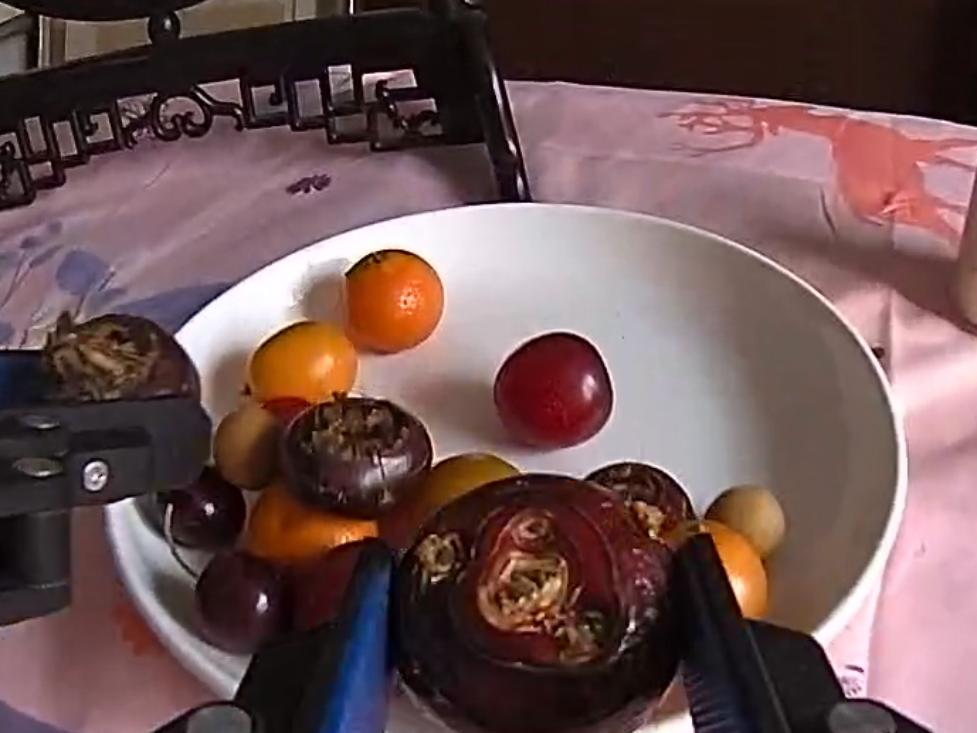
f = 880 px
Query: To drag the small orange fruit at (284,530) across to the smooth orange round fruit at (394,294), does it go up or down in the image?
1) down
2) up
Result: 2)
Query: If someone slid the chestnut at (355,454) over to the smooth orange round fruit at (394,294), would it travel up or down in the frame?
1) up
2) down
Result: 1)
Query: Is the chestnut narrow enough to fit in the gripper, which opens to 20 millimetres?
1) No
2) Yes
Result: 1)
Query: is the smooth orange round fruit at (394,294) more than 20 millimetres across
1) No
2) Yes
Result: 2)
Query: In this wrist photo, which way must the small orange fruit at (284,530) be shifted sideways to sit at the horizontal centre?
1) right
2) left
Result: 1)
